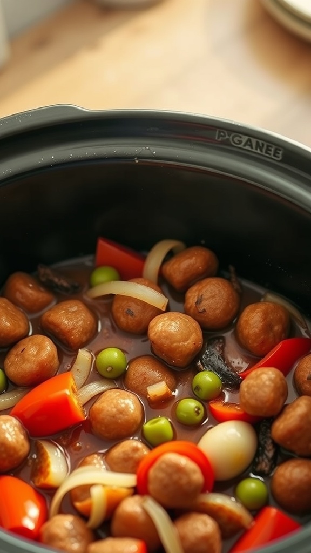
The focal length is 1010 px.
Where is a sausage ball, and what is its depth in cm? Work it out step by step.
Pixel: (190, 267)
Edges: (164, 277), (215, 256)
Size in the image = √((215 − 164)² + (277 − 256)²) = 55 px
Physical size ≈ 3.5 cm
Distance from the camera = focal length × physical size / size in the image = 1010 × 3.5 / 55 = 64.3 cm
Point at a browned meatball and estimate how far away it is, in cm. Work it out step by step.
Pixel: (175, 338)
Edges: (154, 317), (194, 356)
Size in the image = √((194 − 154)² + (356 − 317)²) = 56 px
Physical size ≈ 3.4 cm
Distance from the camera = focal length × physical size / size in the image = 1010 × 3.4 / 56 = 61.3 cm
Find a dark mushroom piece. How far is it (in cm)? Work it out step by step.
Pixel: (265, 450)
Edges: (264, 476), (266, 418)
Size in the image = √((266 − 264)² + (476 − 418)²) = 58 px
Physical size ≈ 3.2 cm
Distance from the camera = focal length × physical size / size in the image = 1010 × 3.2 / 58 = 55.7 cm
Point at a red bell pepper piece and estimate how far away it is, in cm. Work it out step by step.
Pixel: (178, 450)
Edges: (137, 466), (208, 459)
Size in the image = √((208 − 137)² + (466 − 459)²) = 71 px
Physical size ≈ 3.9 cm
Distance from the camera = focal length × physical size / size in the image = 1010 × 3.9 / 71 = 55.5 cm
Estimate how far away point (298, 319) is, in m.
0.639
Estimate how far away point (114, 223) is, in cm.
66.2
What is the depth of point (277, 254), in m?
0.632
